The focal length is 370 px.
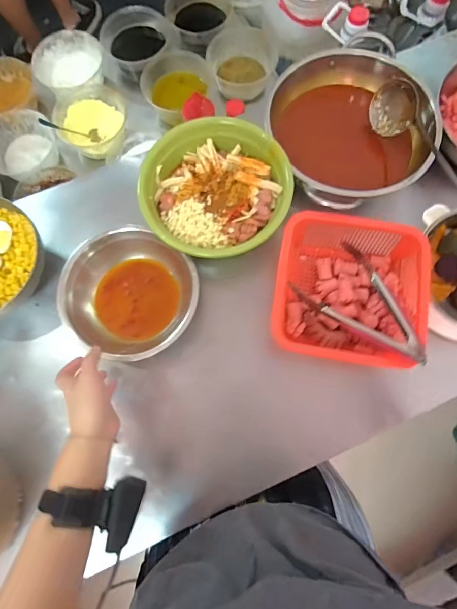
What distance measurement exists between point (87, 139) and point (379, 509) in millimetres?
1445

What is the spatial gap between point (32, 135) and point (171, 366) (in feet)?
2.205

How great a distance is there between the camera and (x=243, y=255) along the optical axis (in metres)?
0.576

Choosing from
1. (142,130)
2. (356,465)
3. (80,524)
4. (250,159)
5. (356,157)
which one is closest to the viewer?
(80,524)

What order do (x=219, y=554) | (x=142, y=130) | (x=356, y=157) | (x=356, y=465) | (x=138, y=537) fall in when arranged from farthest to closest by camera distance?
(x=356, y=465), (x=142, y=130), (x=356, y=157), (x=138, y=537), (x=219, y=554)

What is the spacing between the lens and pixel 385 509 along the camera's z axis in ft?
4.153

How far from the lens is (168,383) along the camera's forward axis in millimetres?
569

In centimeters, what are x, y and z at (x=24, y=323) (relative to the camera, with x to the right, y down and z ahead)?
(-35.3, 3.2, 64.1)

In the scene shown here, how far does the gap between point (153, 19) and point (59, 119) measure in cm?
35.5

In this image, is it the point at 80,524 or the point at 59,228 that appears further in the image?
the point at 59,228

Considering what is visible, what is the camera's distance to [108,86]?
0.914 metres

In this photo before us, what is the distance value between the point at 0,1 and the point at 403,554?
234.5 centimetres

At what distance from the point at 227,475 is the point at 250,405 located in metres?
0.107

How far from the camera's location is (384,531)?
1241 millimetres

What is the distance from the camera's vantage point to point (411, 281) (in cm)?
55.8

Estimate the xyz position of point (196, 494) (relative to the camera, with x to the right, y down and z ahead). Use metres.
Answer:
(-0.047, 0.275, 0.537)

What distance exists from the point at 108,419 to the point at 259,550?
210mm

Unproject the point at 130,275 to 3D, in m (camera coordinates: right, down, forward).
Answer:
(-0.161, -0.048, 0.609)

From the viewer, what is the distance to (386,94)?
1.984 feet

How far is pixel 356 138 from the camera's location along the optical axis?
708mm

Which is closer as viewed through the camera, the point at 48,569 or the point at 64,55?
the point at 48,569

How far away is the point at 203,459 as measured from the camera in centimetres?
55.2
